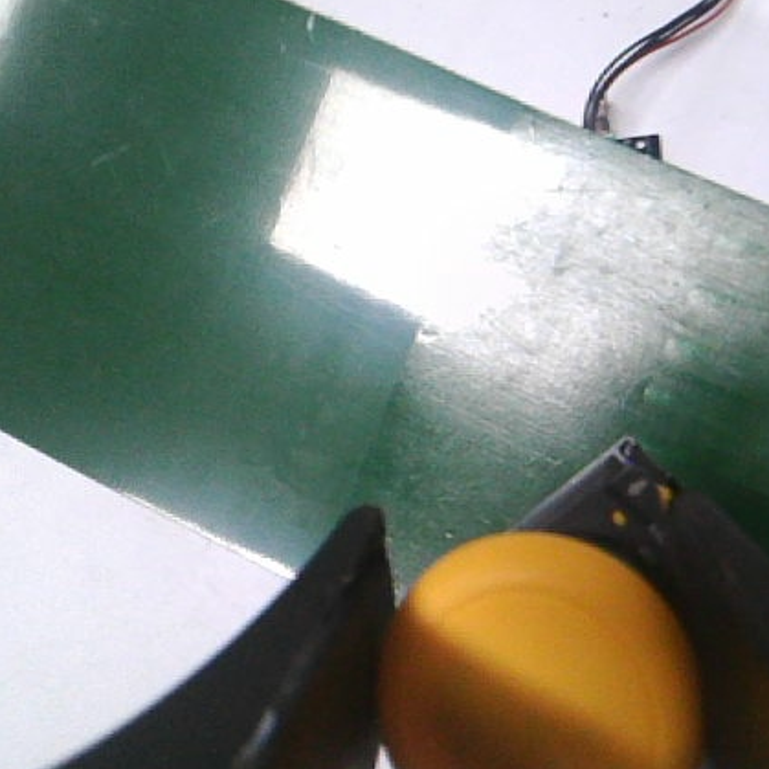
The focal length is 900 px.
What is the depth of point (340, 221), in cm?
25.5
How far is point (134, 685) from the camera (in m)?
0.33
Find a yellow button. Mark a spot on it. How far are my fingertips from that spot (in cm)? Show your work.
Where the fingertips would meet: pixel (542, 573), depth ≈ 11.7 cm
Yellow button: pixel (538, 668), depth ≈ 8.6 cm
Forward = object depth − fingertip depth = 8.6 − 11.7 = -3.1 cm
Right of the fingertips ≈ -0.1 cm
Down from the fingertips ≈ 0.1 cm
Total distance = √(forward² + right² + down²) = √((-3.1)² + (-0.1)² + 0.1²) = 3.1 cm
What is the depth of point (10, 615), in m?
0.34
